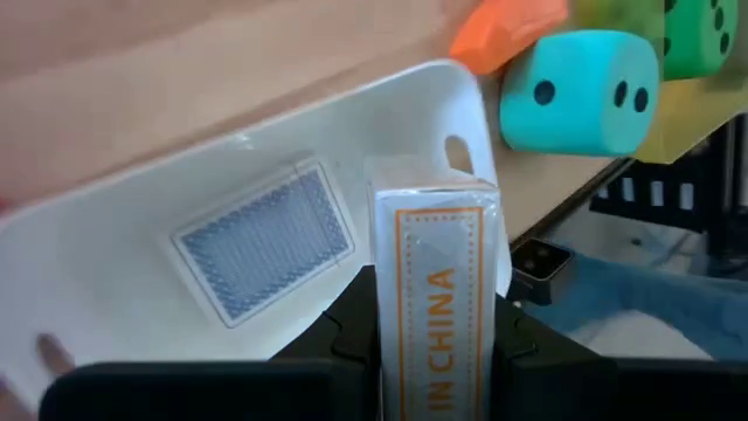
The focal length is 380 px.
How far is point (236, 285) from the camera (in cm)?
19.3
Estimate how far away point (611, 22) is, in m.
0.31
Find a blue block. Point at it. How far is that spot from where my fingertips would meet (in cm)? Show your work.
Where the fingertips would meet: at (412, 280), depth ≈ 11.0 cm
Blue block: at (580, 91), depth ≈ 24.2 cm
Ahead = object depth - fingertip depth = 24.2 - 11.0 = 13.2 cm
Right of the fingertips ≈ 12.1 cm
Down from the fingertips ≈ -9.8 cm
Straight-line distance = √(ahead² + right² + down²) = √(13.2² + 12.1² + (-9.8)²) = 20.4 cm
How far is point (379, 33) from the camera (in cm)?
23.3
